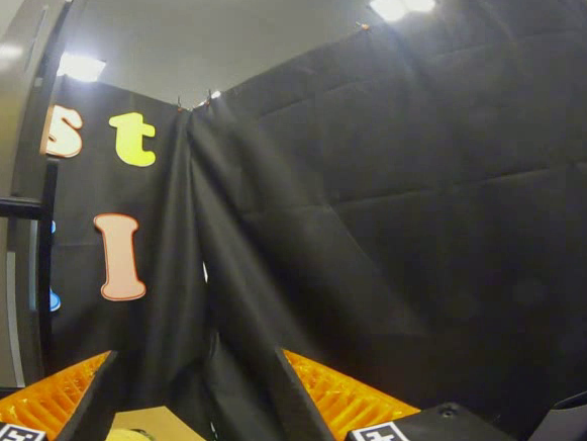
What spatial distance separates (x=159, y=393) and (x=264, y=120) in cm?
118.0

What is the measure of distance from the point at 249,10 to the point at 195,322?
1882 mm

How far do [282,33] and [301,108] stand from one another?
1078mm

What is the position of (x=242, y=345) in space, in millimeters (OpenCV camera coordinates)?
(-141, 456, 964)

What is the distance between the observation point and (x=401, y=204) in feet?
2.362

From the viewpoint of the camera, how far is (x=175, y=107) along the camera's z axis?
133.0 centimetres

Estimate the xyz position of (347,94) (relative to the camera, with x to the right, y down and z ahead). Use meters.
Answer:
(0.173, -0.394, 0.849)

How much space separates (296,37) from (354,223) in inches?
58.13

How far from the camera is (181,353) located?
102.5cm

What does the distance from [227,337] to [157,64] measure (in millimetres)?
1458

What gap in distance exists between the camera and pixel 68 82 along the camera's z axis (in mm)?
932

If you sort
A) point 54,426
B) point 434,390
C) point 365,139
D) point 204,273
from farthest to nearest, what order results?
point 204,273 > point 365,139 > point 434,390 > point 54,426

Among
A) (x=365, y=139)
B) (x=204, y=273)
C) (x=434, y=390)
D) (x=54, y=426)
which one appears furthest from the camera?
(x=204, y=273)

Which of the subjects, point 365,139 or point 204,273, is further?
point 204,273

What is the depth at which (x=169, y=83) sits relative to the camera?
137.9 centimetres

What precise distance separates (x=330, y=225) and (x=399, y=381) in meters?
0.479

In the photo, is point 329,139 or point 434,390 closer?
point 434,390

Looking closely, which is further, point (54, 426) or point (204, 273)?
point (204, 273)

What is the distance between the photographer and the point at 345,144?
0.839 meters

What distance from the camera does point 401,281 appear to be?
0.699 metres

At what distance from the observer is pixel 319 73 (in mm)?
919

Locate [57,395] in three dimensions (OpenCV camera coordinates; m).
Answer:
(-0.077, 0.073, 0.075)

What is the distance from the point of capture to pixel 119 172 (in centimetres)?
105.5
